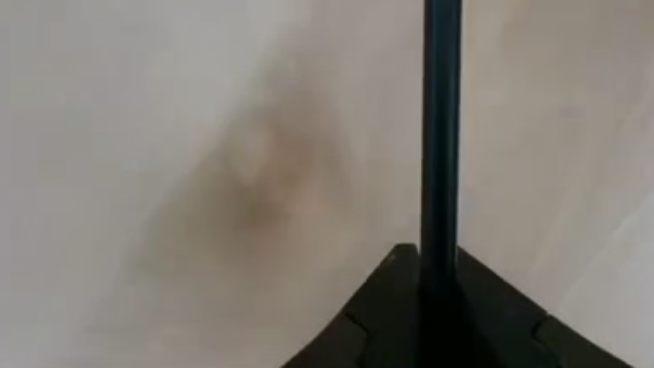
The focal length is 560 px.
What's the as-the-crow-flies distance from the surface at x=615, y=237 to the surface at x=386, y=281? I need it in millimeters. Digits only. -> 100
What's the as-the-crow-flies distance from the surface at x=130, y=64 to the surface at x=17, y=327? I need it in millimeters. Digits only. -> 74
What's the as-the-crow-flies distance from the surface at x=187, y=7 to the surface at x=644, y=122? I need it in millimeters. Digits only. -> 130
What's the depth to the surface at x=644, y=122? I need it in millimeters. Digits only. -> 152
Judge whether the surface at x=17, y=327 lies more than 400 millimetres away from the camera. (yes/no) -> No.
